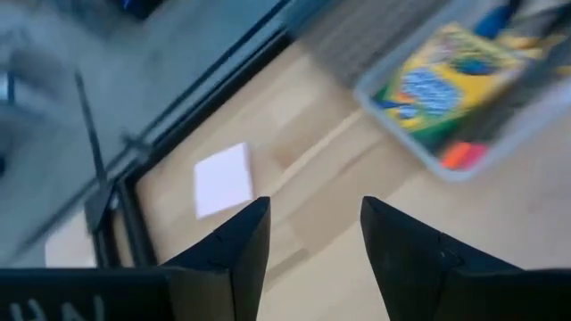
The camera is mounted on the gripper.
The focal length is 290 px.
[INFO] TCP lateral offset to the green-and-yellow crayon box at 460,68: 13.6 cm to the right.
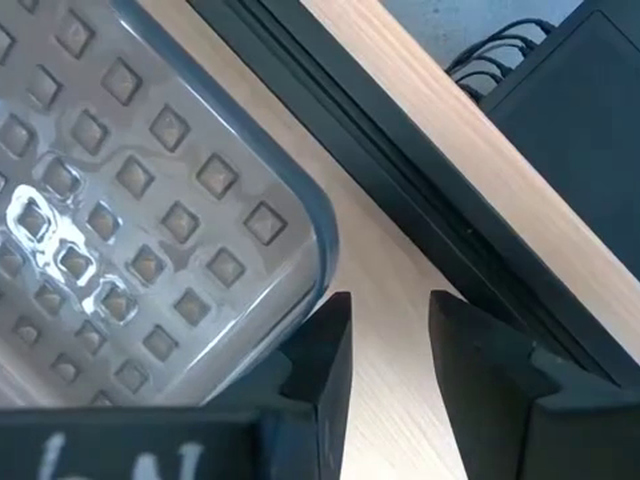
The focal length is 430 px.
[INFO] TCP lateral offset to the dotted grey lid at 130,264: 7.4 cm to the left.
